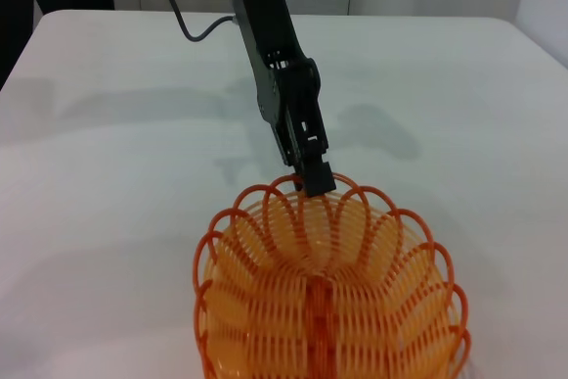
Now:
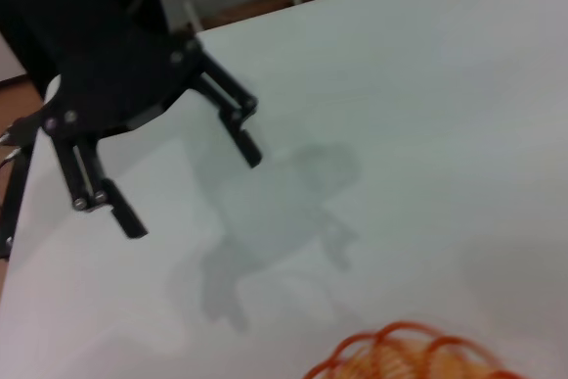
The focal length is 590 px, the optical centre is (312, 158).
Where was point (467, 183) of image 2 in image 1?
[387, 145]
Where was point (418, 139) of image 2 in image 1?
[354, 113]
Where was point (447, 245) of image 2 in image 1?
[364, 176]
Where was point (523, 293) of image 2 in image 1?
[417, 212]
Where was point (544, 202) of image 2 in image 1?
[443, 165]
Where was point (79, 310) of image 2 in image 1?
[41, 163]
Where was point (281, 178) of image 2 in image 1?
[236, 114]
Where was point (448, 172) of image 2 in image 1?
[373, 136]
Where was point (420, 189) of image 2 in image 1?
[350, 141]
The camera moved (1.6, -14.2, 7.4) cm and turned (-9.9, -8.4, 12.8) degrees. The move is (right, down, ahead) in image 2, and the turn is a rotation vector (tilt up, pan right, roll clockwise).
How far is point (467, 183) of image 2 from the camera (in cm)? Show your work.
Match in image 1: (387, 145)
Lens distortion: small
Corrected for the turn = (387, 145) rotated by (9.9, 8.4, -12.8) degrees = (463, 13)
Disparity in y = 13 - 183 = -170 px
Pixels from centre = 13 - 158 = -145 px
Depth = (focal length * move down - pixels from centre * move ahead) / disparity = (590 * (-14.2) - (-145) * 7.4) / (-170) = (-8378 - (-1073)) / (-170) = -7305 / (-170) = 43.0 cm
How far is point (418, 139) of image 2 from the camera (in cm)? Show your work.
Match in image 1: (354, 113)
Lens distortion: small
Corrected for the turn = (354, 113) rotated by (9.9, 8.4, -12.8) degrees = (421, -12)
Disparity in y = -12 - 139 = -151 px
Pixels from centre = -12 - 158 = -170 px
Depth = (focal length * move down - pixels from centre * move ahead) / disparity = (590 * (-14.2) - (-170) * 7.4) / (-151) = (-8378 - (-1258)) / (-151) = -7120 / (-151) = 47.2 cm
